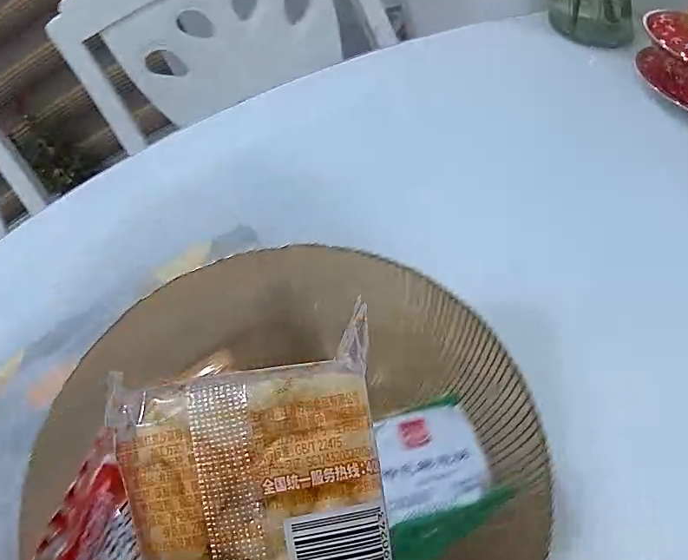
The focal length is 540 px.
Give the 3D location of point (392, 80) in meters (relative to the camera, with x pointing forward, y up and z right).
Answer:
(0.508, 0.202, 0.051)

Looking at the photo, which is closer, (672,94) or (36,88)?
(672,94)

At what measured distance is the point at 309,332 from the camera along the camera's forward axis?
301mm

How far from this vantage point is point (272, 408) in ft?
0.302

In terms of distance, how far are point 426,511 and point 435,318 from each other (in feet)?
0.310

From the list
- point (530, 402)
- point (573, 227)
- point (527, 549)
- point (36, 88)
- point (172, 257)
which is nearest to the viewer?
point (527, 549)

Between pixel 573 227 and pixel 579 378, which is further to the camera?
pixel 573 227

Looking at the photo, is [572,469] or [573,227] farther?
[573,227]

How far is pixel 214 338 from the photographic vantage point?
305 millimetres

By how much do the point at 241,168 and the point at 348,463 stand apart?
1.371ft

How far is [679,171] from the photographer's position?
1.249ft

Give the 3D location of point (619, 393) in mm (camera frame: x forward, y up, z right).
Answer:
(286, -56, 166)

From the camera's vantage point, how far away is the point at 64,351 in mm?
392

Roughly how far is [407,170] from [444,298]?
0.649 ft

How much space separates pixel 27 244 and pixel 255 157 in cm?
26.6

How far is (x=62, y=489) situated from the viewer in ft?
0.825

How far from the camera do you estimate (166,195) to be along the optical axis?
1.580 ft

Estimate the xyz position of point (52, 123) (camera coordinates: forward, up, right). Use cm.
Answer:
(152.5, 57.4, -90.0)

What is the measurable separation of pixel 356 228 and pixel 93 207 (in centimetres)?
28.4

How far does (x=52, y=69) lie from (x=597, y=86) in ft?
5.102

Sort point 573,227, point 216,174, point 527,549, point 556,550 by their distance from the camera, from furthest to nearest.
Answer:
point 216,174 > point 573,227 > point 556,550 > point 527,549

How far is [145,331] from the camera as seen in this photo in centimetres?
29.4

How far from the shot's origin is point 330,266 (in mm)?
287
